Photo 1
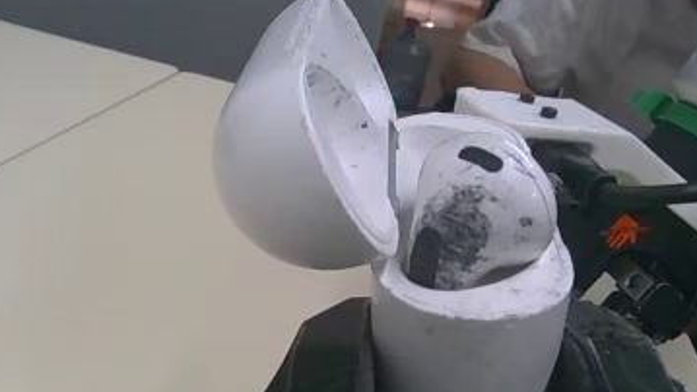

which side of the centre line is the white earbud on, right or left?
Right.
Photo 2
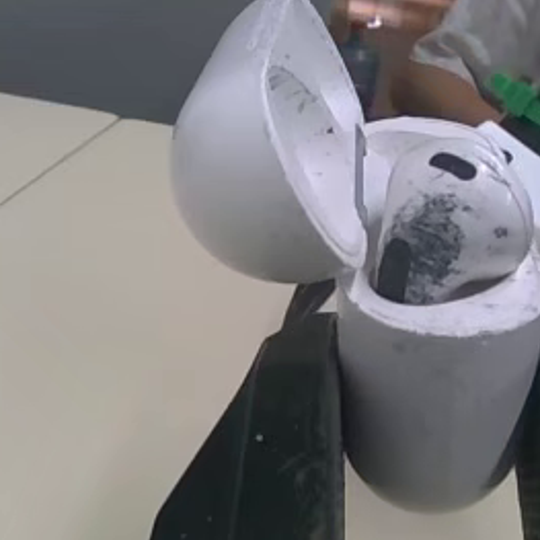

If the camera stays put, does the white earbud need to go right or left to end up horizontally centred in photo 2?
Left.
